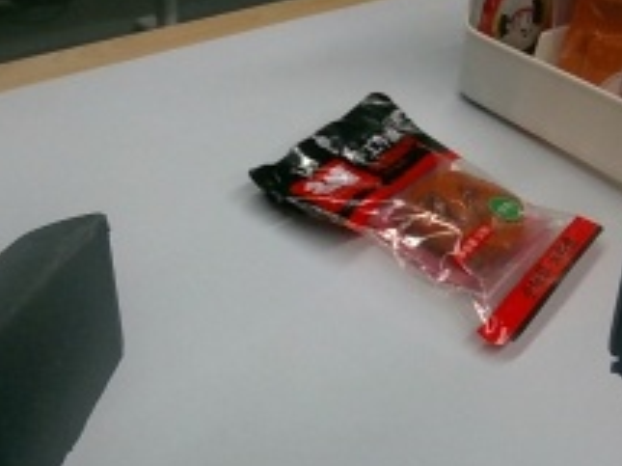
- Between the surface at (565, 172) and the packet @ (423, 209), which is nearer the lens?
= packet @ (423, 209)
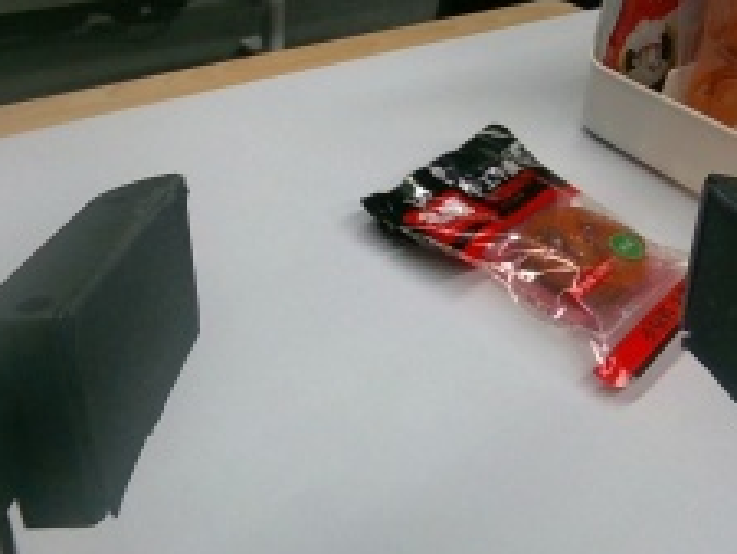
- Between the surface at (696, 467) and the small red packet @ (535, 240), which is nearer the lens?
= surface at (696, 467)
